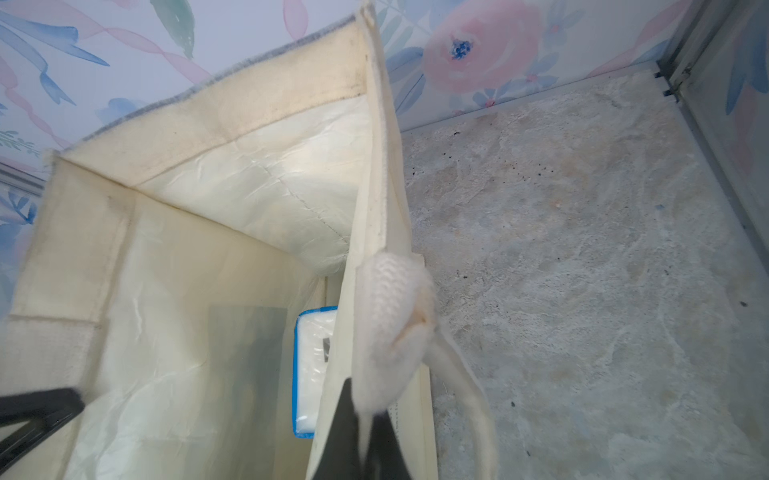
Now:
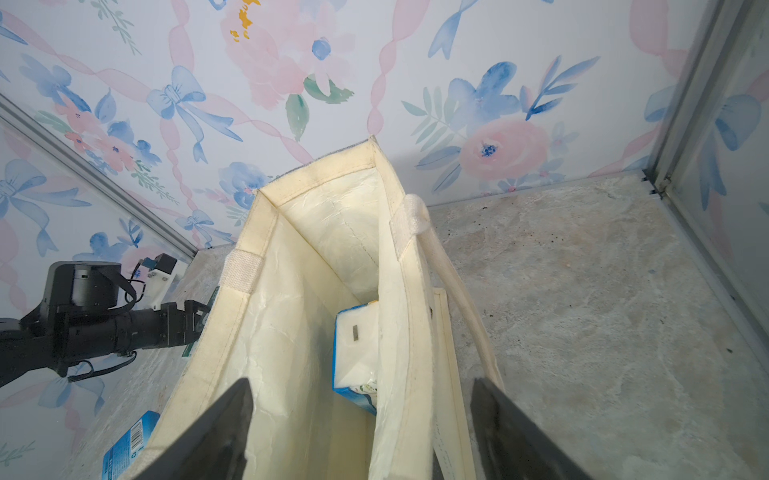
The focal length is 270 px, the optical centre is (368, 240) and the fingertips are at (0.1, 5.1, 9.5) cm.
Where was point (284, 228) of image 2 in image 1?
[153, 234]
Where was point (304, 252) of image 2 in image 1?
[211, 259]
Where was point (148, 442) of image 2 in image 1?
out of view
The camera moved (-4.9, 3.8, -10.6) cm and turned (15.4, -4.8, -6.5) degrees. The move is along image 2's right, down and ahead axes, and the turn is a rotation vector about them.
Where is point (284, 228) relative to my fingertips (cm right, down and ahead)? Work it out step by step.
Same point in image 1: (153, 234)
Lens distortion: small
Without the rotation = (153, 234) rotated by (-15.4, 4.8, 6.5) degrees = (182, 283)
Shift in x = 182 - 284 = -102 px
Pixels from centre = 182 - 368 = -186 px
Depth = (focal length * move right - pixels from centre * move ahead) / shift = (270 * (-4.9) - (-186) * (-10.6)) / (-102) = (-1323 - 1971.6) / (-102) = -3294.6 / (-102) = 32.3 cm
Right of the camera = (x - centre x) * depth / focal length = (284 - 368) * 32.3 / 270 = -10.0 cm
Down from the camera = (y - centre y) * depth / focal length = (228 - 240) * 32.3 / 270 = -1.4 cm
Offset = (right, down, depth) - fingertips = (-10.0, -1.4, 32.3) - (0.1, 5.1, 9.5) = (-10.1, -6.5, 22.8) cm
Between the fingers? no
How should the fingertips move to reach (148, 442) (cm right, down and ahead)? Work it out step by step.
Same point in image 1: out of view, so can't triangulate
Depth by eye: about 19.7 cm
Right of the camera: about -16.1 cm
Down from the camera: about 13.8 cm
Offset = (right, down, depth) - fingertips = (-16.1, 13.8, 19.7) - (0.1, 5.1, 9.5) = (-16.2, 8.7, 10.2) cm
Between the fingers? no
